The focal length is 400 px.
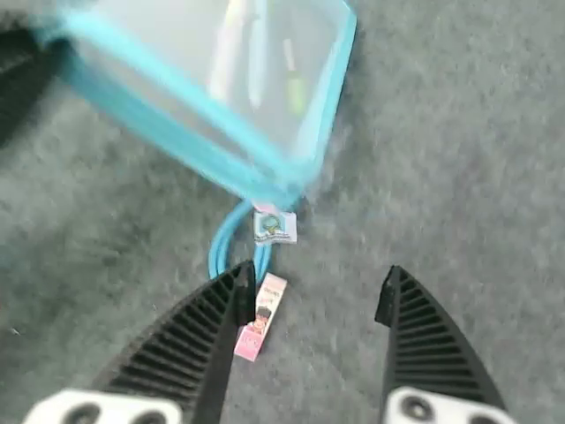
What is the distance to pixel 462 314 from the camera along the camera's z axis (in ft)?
1.030

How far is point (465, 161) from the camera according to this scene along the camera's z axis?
13.07 inches

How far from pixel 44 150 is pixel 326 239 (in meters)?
0.211

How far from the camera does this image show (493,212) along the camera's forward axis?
331mm

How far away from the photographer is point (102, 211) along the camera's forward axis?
0.926 ft

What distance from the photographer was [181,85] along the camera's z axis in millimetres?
170

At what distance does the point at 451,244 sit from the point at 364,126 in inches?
4.63

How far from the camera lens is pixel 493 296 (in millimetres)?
321

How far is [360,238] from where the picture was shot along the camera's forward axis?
309mm

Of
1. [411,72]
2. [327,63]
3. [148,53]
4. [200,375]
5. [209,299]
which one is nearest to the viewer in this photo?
[200,375]

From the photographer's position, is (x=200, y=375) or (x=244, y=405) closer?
(x=200, y=375)

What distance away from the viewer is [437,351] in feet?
0.303

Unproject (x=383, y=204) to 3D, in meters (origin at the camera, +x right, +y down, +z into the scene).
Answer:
(0.073, -0.006, 0.315)

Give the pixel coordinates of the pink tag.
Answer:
(258, 325)

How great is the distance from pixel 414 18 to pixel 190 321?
1.089 ft

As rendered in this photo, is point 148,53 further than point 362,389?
No

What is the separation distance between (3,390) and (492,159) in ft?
1.324

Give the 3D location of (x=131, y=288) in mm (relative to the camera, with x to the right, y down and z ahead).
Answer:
(-112, 53, 280)
